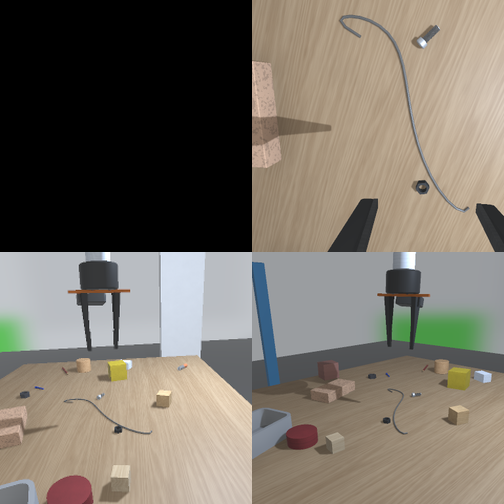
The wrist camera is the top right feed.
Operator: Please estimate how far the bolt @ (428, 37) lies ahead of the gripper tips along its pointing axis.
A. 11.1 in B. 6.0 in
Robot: B
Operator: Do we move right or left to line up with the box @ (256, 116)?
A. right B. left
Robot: B
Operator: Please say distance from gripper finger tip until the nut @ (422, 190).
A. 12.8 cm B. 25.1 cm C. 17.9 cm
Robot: C
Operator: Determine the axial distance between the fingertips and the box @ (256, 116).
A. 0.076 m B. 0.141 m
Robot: B
